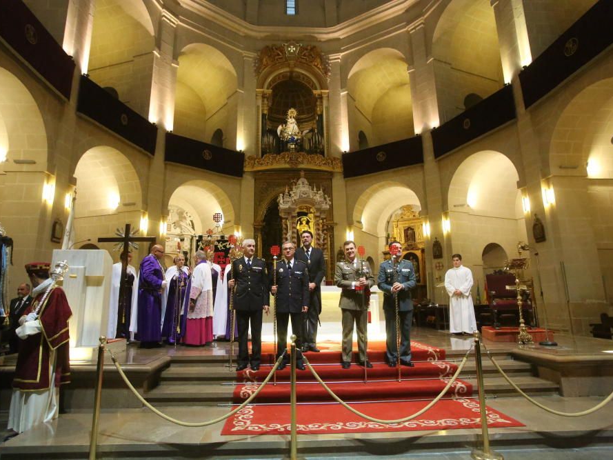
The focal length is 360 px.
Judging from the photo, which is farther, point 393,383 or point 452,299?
point 452,299

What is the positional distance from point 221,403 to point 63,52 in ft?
31.6

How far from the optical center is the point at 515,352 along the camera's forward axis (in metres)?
5.50

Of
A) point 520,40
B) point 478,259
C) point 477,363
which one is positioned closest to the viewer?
point 477,363

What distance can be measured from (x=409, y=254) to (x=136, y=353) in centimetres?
1469

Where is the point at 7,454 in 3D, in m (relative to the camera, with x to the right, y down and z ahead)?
(-2.63, 1.98, 3.05)

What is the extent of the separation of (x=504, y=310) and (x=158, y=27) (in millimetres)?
15182

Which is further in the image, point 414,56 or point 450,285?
point 414,56

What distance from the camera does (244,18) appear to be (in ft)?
54.1

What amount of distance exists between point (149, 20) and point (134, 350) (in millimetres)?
12602

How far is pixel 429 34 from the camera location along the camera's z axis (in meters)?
14.5

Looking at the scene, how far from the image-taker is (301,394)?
4286 millimetres

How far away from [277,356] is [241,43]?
1522cm

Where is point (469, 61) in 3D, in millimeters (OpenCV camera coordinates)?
(6808, -7061, 15344)

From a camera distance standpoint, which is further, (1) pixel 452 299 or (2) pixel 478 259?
(2) pixel 478 259

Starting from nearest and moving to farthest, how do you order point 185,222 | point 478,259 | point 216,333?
1. point 216,333
2. point 478,259
3. point 185,222

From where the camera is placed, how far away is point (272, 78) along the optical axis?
53.5ft

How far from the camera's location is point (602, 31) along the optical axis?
312 inches

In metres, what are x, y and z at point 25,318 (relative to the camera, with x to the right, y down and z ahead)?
(-2.96, 0.94, 3.66)

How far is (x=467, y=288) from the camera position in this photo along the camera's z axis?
345 inches

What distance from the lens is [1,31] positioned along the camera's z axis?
6867mm

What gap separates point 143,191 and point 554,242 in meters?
12.5

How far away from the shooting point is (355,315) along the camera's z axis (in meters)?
5.07
